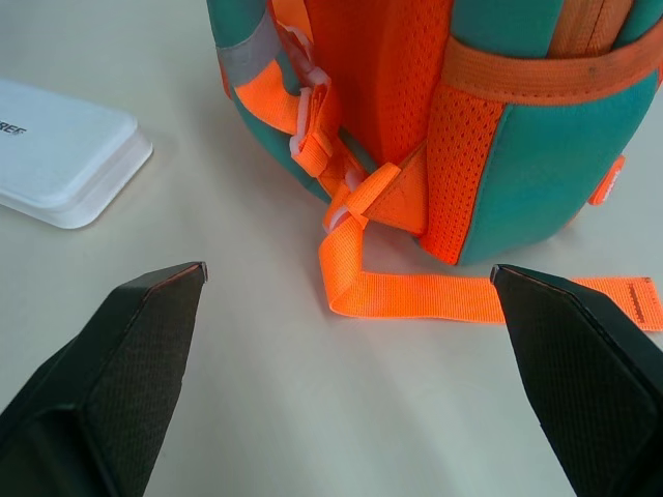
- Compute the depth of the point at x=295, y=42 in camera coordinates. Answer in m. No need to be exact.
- Estimated at 0.18m.
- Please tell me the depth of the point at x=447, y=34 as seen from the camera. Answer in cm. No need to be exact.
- Looks like 12cm.
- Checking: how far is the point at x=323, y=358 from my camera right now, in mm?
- The camera is 174mm from the point at x=323, y=358.
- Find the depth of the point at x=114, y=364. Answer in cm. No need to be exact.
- About 6cm.
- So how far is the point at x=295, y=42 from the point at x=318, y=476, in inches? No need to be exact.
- About 7in, straight-line.
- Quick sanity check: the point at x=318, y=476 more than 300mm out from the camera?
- No
